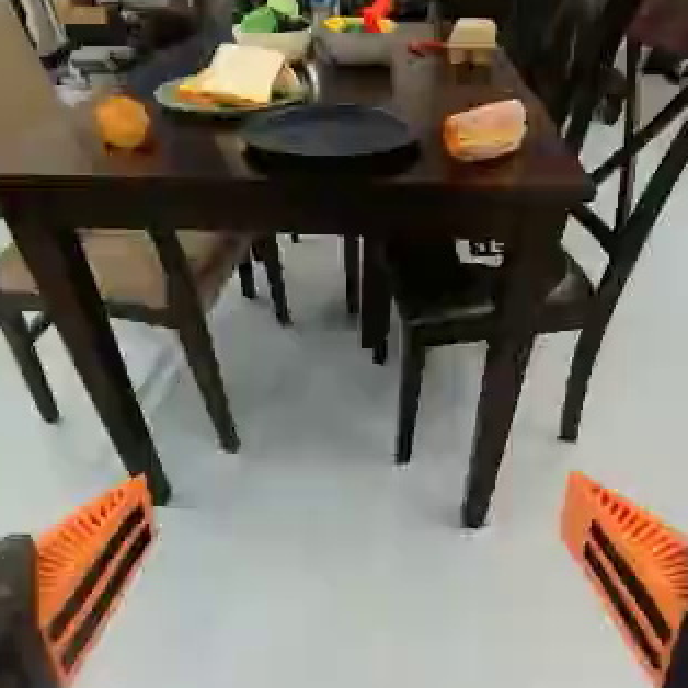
Prompt: If you had to point to where the croissant isn't, would you point right or left of centre?
Response: left

Prompt: If I push the croissant from its left side, will it move toward the centre or away from the centre of the photo?
Response: away from the centre

